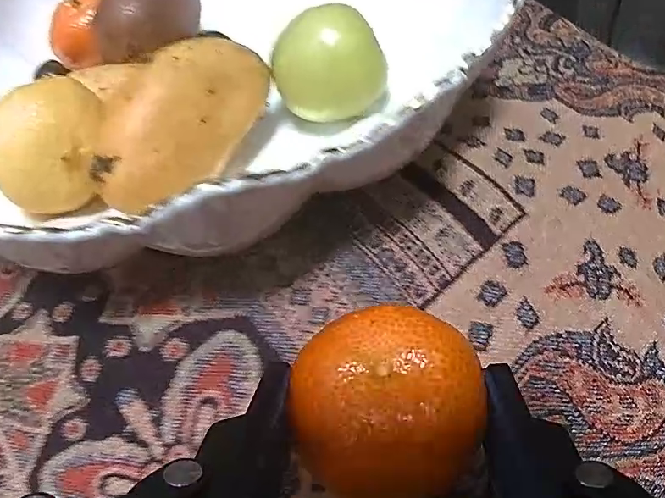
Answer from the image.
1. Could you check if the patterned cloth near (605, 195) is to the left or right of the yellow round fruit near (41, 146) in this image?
right
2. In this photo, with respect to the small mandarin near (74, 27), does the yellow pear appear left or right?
right
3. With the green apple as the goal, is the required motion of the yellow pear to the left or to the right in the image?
right
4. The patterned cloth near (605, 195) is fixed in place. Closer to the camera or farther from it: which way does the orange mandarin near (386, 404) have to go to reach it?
farther
